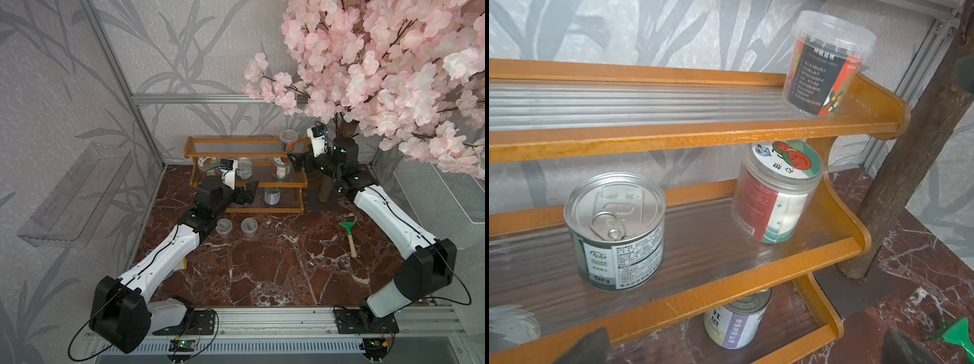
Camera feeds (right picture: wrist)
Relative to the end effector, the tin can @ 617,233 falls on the left.
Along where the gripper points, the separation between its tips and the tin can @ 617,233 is 110 millimetres.
